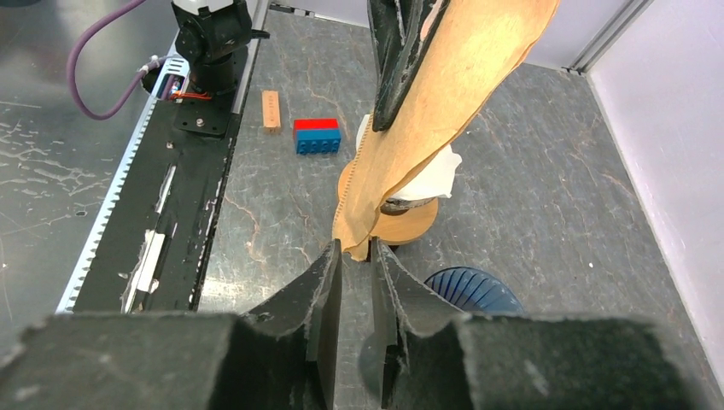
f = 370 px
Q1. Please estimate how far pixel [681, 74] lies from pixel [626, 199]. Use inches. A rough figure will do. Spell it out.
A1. Nine inches.

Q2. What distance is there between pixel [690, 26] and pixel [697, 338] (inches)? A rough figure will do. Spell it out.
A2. Twenty-one inches.

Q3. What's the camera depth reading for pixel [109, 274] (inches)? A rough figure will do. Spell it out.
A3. Sixteen inches.

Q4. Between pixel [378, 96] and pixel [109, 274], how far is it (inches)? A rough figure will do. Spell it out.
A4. Fifteen inches.

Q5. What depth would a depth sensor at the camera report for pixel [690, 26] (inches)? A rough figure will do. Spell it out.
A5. Twenty-six inches.

